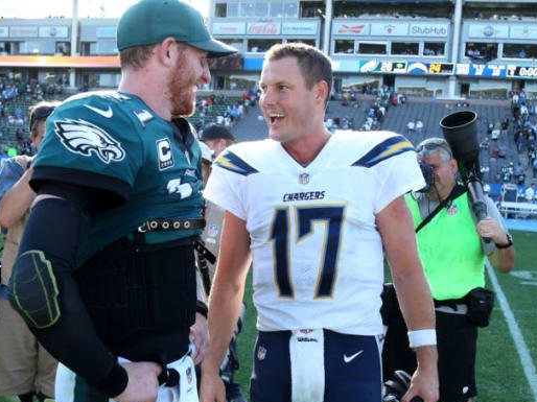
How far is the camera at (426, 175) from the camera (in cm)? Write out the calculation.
Edge pixels: (425, 161), (425, 192)
Real span ≈ 18.2 cm
Span in the image = 192 - 161 = 31 px
Focal length ≈ 630 px
Depth = focal length × real span / span in the image = 630 × 18.2 / 31 = 369.9 cm
